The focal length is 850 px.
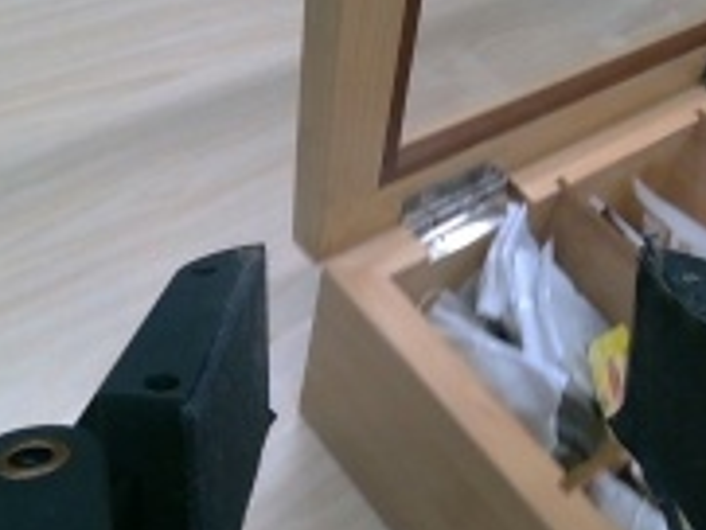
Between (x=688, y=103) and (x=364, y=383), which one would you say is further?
(x=688, y=103)

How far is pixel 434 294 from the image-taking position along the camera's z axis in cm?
23.2

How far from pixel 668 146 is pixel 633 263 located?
62 mm

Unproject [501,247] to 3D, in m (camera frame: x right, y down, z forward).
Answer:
(0.041, -0.005, 0.230)

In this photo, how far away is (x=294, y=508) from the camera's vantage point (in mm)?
252

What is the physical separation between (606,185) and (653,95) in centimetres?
4.0

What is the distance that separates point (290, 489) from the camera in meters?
0.26

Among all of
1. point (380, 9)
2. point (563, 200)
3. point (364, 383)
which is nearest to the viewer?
point (380, 9)

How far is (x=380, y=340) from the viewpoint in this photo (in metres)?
0.21

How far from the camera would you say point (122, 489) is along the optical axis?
0.07 meters

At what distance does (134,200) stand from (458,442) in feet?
0.58

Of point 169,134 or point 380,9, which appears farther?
point 169,134

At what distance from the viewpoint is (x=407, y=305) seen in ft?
0.69

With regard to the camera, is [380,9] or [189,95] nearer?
[380,9]

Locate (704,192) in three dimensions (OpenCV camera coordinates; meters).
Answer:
(0.120, -0.025, 0.284)

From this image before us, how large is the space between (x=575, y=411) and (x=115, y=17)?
11.34 inches

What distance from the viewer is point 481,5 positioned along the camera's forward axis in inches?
9.02

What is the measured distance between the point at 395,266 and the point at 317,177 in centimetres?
3.2

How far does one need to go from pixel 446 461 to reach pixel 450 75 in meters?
0.10

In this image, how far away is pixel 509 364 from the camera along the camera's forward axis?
20.4 centimetres

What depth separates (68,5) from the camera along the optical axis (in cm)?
39.6

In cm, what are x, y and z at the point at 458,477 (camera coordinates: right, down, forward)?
(2.6, 5.1, 20.4)

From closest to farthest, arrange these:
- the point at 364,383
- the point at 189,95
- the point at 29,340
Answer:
the point at 364,383
the point at 29,340
the point at 189,95
